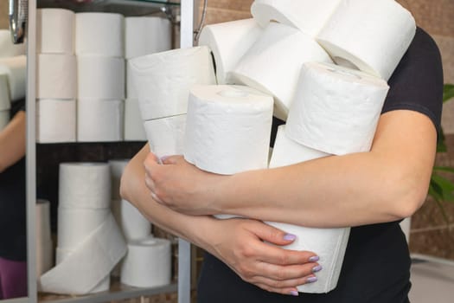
> How long does the stack of toilet paper rolls at (55,76) measure from end to end?
[A] 0.28 m [B] 0.55 m
[A]
> What's farther from the viewpoint: the stack of toilet paper rolls at (55,76) or the toilet paper roll at (278,63)?
[A] the stack of toilet paper rolls [B] the toilet paper roll
[A]
> Please check if the toilet paper roll at (278,63)'s width goes beyond 0.06 m.
[A] Yes [B] No
[A]
